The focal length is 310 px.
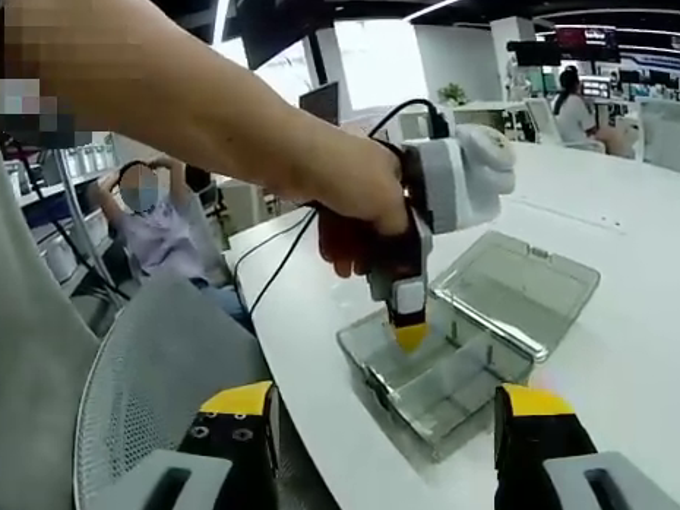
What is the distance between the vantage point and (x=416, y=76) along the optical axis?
4.306 meters

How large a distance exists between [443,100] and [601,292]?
14.264 ft

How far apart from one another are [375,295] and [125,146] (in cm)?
424.8

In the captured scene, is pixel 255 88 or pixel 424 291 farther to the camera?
pixel 424 291

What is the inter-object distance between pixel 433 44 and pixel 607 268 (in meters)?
5.370

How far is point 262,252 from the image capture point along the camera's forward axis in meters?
0.689

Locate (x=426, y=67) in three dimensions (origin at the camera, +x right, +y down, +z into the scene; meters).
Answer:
(1.345, -3.109, 4.283)

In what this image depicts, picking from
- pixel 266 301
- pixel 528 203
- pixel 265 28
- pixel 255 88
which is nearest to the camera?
pixel 255 88

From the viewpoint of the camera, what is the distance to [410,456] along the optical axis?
0.701ft

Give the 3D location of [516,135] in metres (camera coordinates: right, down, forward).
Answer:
(2.297, -1.600, 3.366)

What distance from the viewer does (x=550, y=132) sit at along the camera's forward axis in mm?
1648

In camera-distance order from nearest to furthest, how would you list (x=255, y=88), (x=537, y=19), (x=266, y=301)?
(x=255, y=88)
(x=266, y=301)
(x=537, y=19)

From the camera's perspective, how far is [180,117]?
14.1cm

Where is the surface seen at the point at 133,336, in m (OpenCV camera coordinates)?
(-0.192, 0.074, 0.230)

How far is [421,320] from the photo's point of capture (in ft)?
0.797

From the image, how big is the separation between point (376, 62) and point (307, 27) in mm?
4125

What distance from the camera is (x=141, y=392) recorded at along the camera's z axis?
192mm

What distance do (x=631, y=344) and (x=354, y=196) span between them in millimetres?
327

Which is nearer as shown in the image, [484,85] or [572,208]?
[572,208]

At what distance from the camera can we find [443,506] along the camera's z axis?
0.539 ft

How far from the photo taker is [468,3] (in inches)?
136.83

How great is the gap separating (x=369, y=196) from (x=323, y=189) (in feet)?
0.092

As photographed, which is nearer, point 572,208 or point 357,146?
point 357,146
